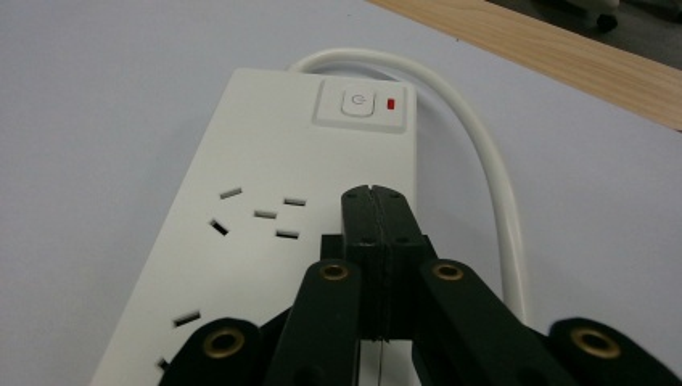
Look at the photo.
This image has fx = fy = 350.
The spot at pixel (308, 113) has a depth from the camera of 14.7 centimeters.
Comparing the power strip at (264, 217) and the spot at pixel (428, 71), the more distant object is the spot at pixel (428, 71).
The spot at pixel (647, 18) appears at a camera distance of 135.9 centimeters.
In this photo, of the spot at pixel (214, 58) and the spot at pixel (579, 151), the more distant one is the spot at pixel (214, 58).
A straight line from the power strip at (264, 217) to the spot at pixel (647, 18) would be 187.3 centimeters long.
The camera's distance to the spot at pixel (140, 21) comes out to 23.0 centimeters.
